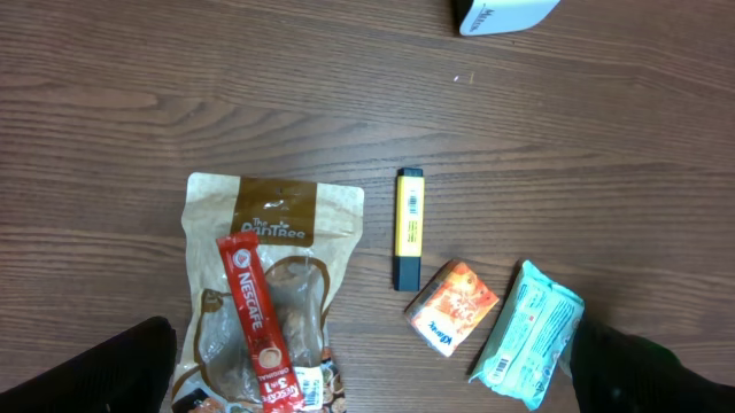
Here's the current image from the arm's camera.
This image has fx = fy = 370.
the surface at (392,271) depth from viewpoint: 0.363 metres
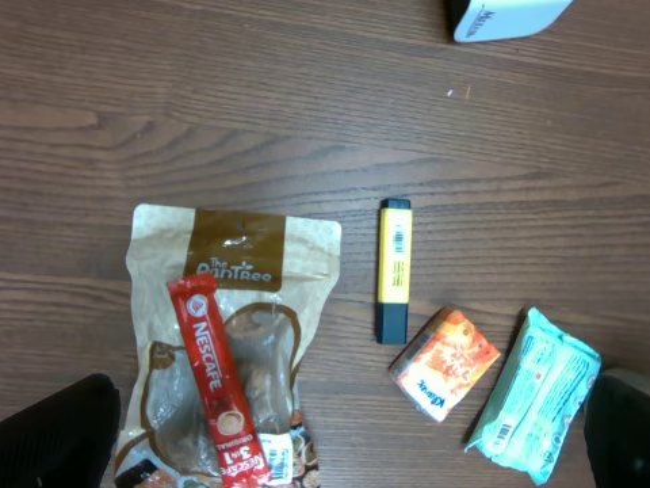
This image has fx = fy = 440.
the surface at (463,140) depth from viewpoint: 0.370 metres
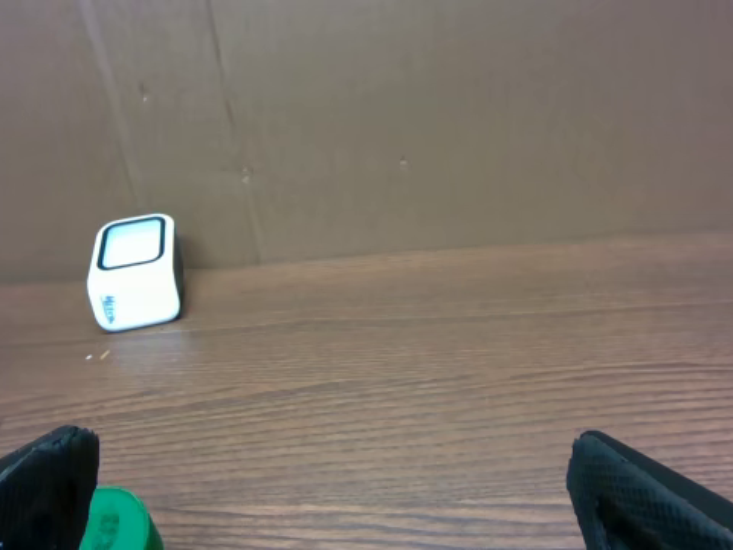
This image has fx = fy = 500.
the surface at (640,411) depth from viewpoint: 0.350 metres
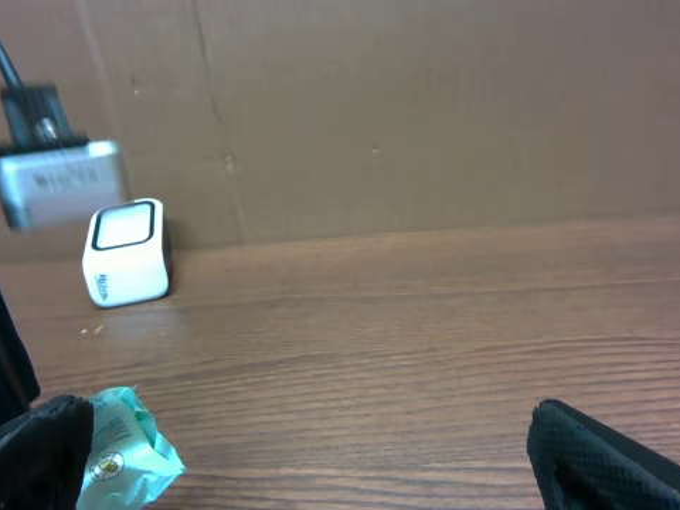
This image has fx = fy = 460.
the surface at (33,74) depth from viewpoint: 0.556 metres
